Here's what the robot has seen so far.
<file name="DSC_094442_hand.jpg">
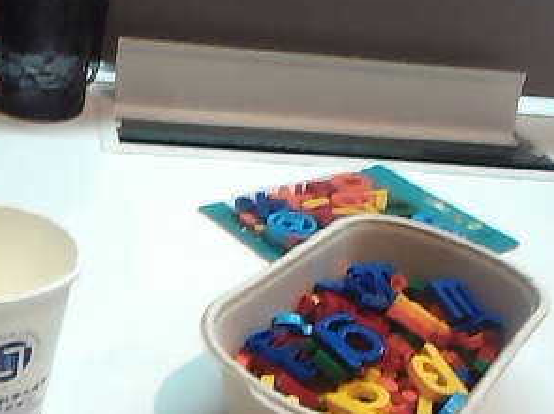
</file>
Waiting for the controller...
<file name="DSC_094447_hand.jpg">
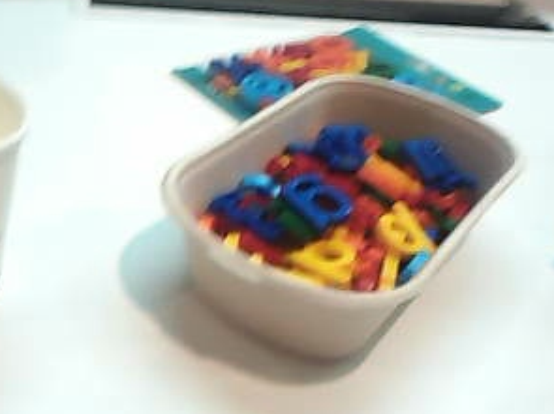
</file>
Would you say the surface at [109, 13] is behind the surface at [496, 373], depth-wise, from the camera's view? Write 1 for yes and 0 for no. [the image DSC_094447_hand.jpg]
1
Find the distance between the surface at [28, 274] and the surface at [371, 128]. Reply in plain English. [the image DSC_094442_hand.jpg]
Just about 467 millimetres.
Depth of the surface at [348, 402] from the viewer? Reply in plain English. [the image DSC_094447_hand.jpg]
330 millimetres.
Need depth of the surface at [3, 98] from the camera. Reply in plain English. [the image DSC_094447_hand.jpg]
Around 309 millimetres.
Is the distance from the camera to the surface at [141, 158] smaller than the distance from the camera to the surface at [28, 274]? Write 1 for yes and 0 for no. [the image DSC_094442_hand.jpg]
0
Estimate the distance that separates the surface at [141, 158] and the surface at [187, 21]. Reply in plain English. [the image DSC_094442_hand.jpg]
They're about 164 millimetres apart.
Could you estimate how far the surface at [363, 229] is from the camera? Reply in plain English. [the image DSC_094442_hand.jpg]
Maybe 472 millimetres.
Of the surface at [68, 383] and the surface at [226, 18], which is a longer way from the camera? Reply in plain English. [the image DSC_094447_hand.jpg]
I think the surface at [226, 18].
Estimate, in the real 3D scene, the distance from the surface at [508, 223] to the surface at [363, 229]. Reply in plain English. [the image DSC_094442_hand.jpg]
Straight line: 187 millimetres.
